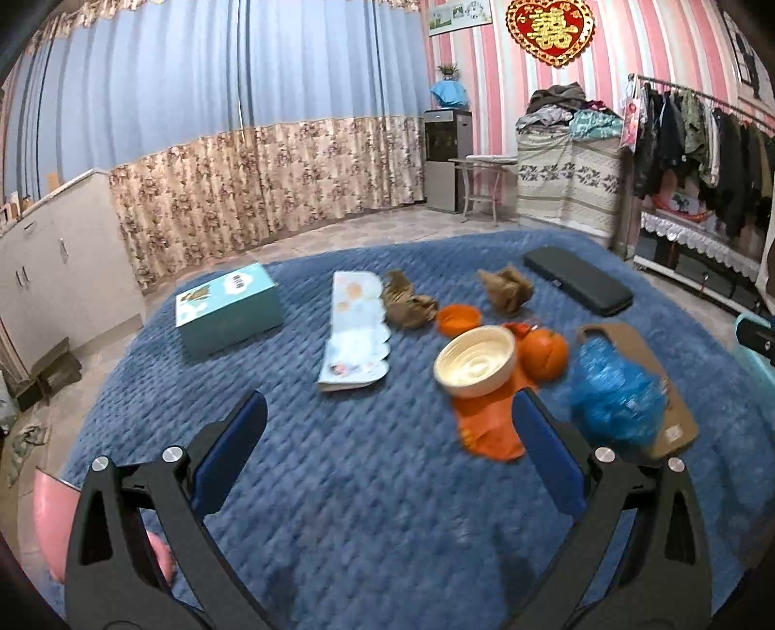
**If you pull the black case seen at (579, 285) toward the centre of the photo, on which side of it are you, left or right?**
left

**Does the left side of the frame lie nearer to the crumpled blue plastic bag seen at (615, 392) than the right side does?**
no

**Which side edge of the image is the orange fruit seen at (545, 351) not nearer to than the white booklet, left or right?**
left

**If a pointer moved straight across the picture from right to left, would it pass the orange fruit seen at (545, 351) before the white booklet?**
yes

